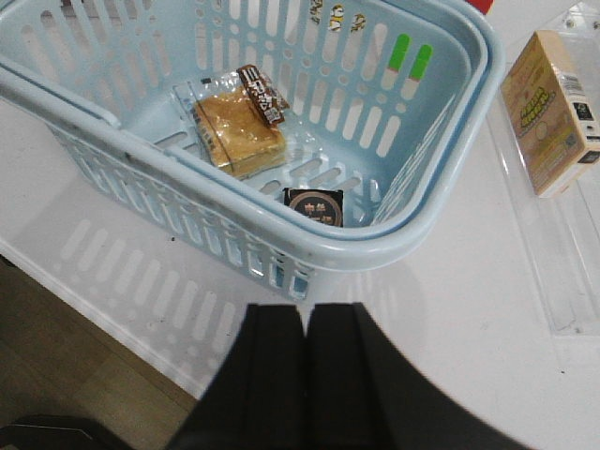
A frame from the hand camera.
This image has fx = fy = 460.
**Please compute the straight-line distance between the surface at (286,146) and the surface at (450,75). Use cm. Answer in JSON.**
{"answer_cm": 15.6}

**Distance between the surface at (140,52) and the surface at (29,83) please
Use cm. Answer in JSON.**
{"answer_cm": 18.7}

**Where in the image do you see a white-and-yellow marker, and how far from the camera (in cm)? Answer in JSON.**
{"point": null, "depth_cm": null}

